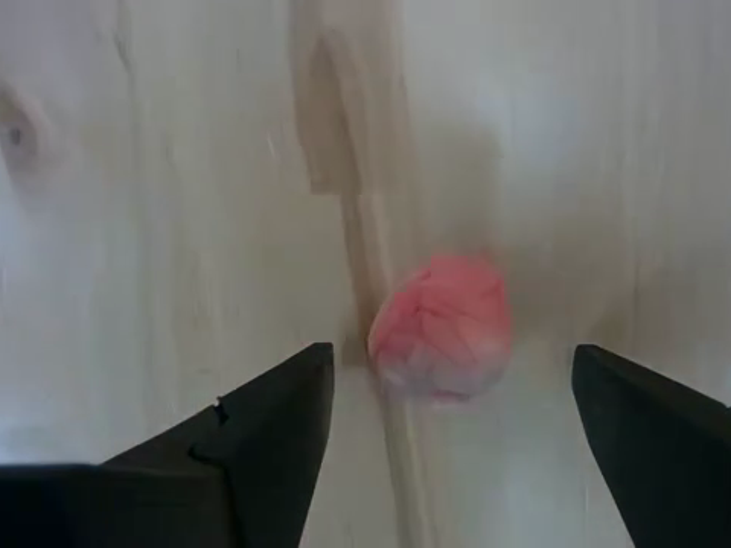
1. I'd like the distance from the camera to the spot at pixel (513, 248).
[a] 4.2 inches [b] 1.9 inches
[a]
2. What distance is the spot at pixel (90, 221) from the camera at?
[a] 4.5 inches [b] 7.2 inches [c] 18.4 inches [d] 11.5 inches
[a]
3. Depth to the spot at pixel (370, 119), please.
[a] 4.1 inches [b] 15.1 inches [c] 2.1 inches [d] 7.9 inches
[a]
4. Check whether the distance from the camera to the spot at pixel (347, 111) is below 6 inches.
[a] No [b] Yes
[b]
